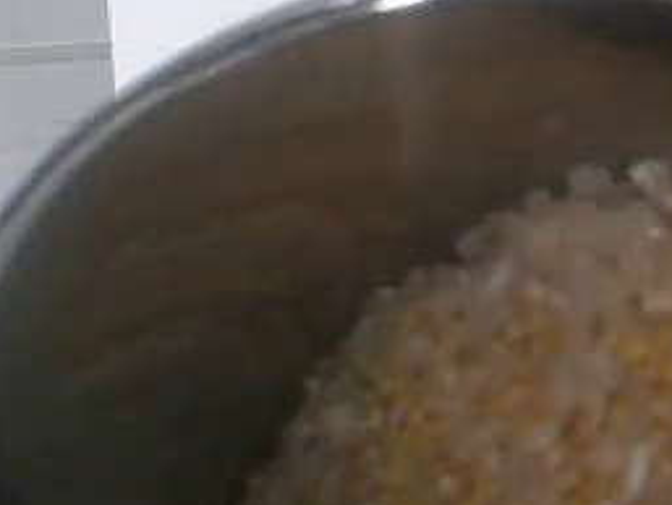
1. Along the viewing direction, how far away is the point at (218, 286)? In inches, please.
4 inches
2. How far off is the point at (322, 35) from whoever took this picture? In inches, please.
4 inches
3. What's the camera's distance to the point at (158, 176)? In inches, please.
4 inches
4. What's the length of the vector from the point at (647, 66) to the point at (322, 35)? In inches, please.
1 inch
